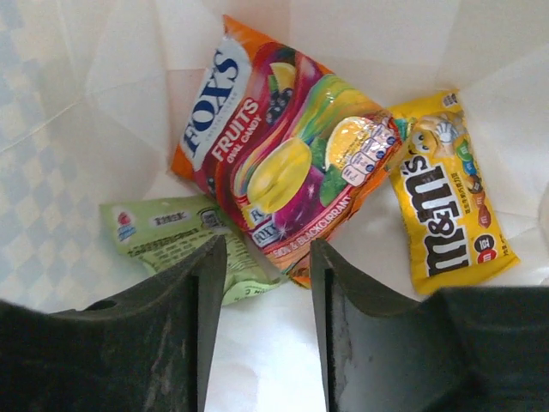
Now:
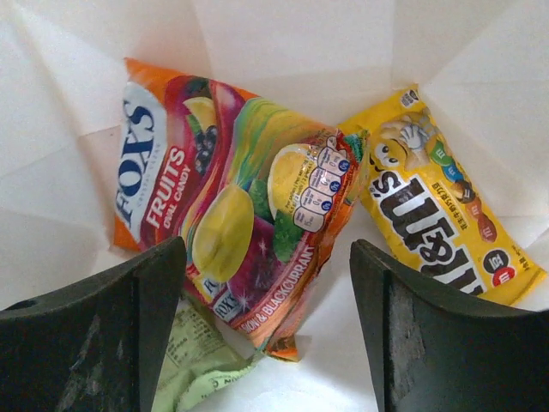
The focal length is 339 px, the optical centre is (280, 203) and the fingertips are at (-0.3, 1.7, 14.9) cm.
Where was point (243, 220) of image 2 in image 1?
[300, 167]
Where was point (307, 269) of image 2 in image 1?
[341, 214]
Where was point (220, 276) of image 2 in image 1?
[267, 208]
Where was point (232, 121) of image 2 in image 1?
[309, 88]
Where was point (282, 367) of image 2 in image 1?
[298, 290]
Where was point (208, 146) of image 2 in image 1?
[280, 103]
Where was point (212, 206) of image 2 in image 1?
[274, 151]
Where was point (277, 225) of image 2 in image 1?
[327, 175]
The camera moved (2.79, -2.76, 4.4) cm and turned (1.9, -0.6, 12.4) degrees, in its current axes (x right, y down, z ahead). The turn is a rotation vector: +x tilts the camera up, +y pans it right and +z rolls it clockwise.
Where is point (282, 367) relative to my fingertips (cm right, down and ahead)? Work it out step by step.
Same point in image 1: (298, 290)
Lens distortion: small
With the camera's turn undone = (298, 290) rotated by (-1.9, 0.6, -12.4) degrees = (321, 296)
Disparity in y = 296 - 367 = -71 px
Pixels from centre = 296 - 203 = 93 px
Depth = (focal length * move down - pixels from centre * move ahead) / disparity = (339 * (-2.76) - 93 * 4.4) / (-71) = (-935.64 - 409.2) / (-71) = -1344.84 / (-71) = 18.9 cm
Right of the camera = (x - centre x) * depth / focal length = (282 - 280) * 18.9 / 339 = 0.1 cm
Down from the camera = (y - centre y) * depth / focal length = (367 - 203) * 18.9 / 339 = 9.1 cm
Offset = (right, down, depth) - fingertips = (0.1, 9.1, 18.9) - (-0.3, 1.7, 14.9) = (0.4, 7.4, 4.0) cm
Between the fingers? no
